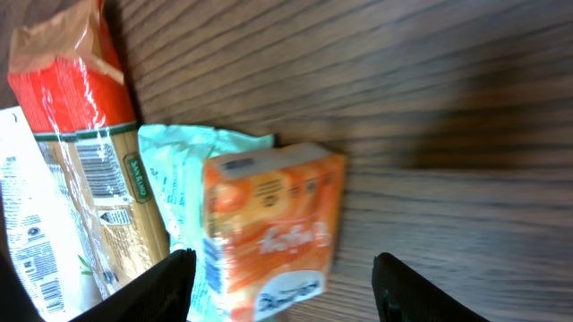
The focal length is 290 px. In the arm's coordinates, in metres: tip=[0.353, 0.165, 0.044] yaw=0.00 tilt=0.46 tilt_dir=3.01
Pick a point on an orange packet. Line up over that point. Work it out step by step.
Orange packet: pixel (273, 187)
Spot straight below the gripper: (311, 227)
Gap right in the image ≈ -0.010 m
Gap up in the image ≈ 0.021 m
Image right, in the arm's axes = (cos(yaw), sin(yaw)) = (cos(0.00), sin(0.00)) = (1.000, 0.000)
Image up, in the arm's axes = (-sin(yaw), cos(yaw)) = (0.000, 1.000)
Move = gap right * image right + gap up * image up = -0.010 * (1.000, 0.000) + 0.021 * (0.000, 1.000) = (-0.010, 0.021) m
Target = tip + move = (0.353, 0.165) + (-0.010, 0.021) = (0.343, 0.186) m
Length of the move = sqrt((-0.010)^2 + 0.021^2) = 0.023 m
Already lined up (within 0.02 m)? 0.023 >= 0.02, so no
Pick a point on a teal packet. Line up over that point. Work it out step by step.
Teal packet: pixel (175, 146)
Spot straight below the gripper: (311, 227)
Gap right in the image ≈ -0.079 m
Gap up in the image ≈ 0.019 m
Image right, in the arm's axes = (cos(yaw), sin(yaw)) = (cos(0.00), sin(0.00)) = (1.000, 0.000)
Image up, in the arm's axes = (-sin(yaw), cos(yaw)) = (0.000, 1.000)
Move = gap right * image right + gap up * image up = -0.079 * (1.000, 0.000) + 0.019 * (0.000, 1.000) = (-0.079, 0.019) m
Target = tip + move = (0.353, 0.165) + (-0.079, 0.019) = (0.274, 0.184) m
Length of the move = sqrt((-0.079)^2 + 0.019^2) = 0.081 m
Already lined up (within 0.02 m)? 0.081 >= 0.02, so no
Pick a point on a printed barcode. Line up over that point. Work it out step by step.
Printed barcode: pixel (98, 159)
Spot straight below the gripper: (311, 227)
Gap right in the image ≈ -0.140 m
Gap up in the image ≈ 0.003 m
Image right, in the arm's axes = (cos(yaw), sin(yaw)) = (cos(0.00), sin(0.00)) = (1.000, 0.000)
Image up, in the arm's axes = (-sin(yaw), cos(yaw)) = (0.000, 1.000)
Move = gap right * image right + gap up * image up = -0.140 * (1.000, 0.000) + 0.003 * (0.000, 1.000) = (-0.140, 0.003) m
Target = tip + move = (0.353, 0.165) + (-0.140, 0.003) = (0.213, 0.168) m
Length of the move = sqrt((-0.140)^2 + 0.003^2) = 0.140 m
Already lined up (within 0.02 m)? 0.140 >= 0.02, so no
